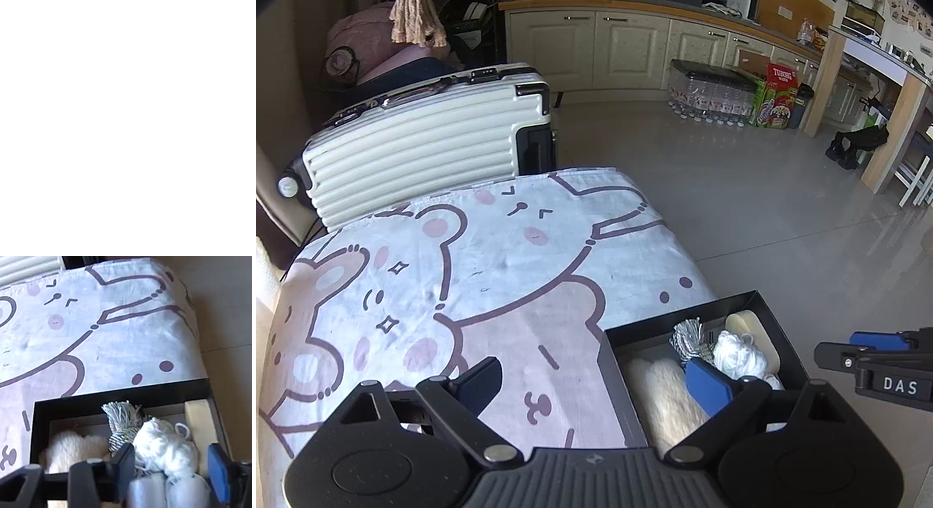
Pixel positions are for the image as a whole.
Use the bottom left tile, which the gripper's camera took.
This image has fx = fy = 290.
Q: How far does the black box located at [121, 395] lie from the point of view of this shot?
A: The depth is 12.2 in.
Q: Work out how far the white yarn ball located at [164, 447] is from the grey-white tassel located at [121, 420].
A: Around 2.4 in.
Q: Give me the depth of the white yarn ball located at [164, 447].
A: 10.4 in or so.
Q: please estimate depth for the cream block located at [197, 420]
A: Its depth is about 11.5 in.
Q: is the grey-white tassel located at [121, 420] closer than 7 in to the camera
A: nope
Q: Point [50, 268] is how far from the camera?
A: It's roughly 23.3 in from the lens.
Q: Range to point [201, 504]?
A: Roughly 9.6 in from the viewpoint.
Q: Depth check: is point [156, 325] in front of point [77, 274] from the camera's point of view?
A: yep
